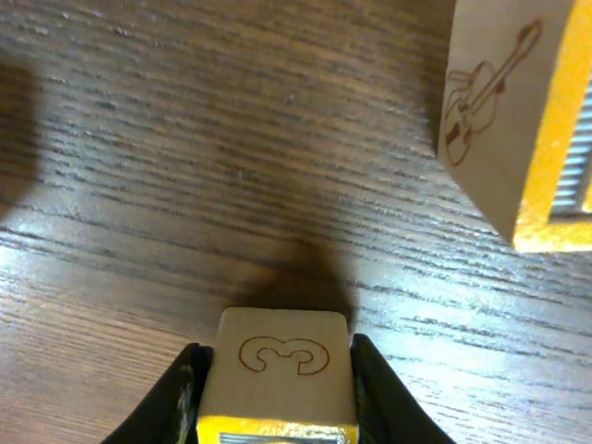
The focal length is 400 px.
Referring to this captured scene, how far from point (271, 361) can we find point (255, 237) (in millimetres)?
27

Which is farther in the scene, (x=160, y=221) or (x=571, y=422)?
(x=571, y=422)

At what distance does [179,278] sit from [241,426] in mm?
36

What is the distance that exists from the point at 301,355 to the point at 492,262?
0.152 ft

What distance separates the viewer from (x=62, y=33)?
0.219ft

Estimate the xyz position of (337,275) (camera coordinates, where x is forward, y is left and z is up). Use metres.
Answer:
(0.092, -0.009, -0.012)

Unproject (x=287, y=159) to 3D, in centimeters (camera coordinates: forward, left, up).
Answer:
(7.9, 0.2, 1.2)

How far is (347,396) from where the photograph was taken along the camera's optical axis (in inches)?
3.09

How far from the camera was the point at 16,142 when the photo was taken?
76 mm

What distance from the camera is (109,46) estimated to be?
68 mm

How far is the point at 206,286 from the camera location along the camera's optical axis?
9.4 cm

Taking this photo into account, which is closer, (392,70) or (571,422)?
(392,70)

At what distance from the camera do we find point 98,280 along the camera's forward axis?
0.306 ft

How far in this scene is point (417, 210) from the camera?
0.275 feet

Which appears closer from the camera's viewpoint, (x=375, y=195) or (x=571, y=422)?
(x=375, y=195)

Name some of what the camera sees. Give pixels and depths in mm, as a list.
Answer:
- guitar engraving (474,106): 59 mm
- yellow-faced block (281,355): 86 mm

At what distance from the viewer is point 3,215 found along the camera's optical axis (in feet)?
0.277

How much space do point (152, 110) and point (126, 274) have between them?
4.1 cm
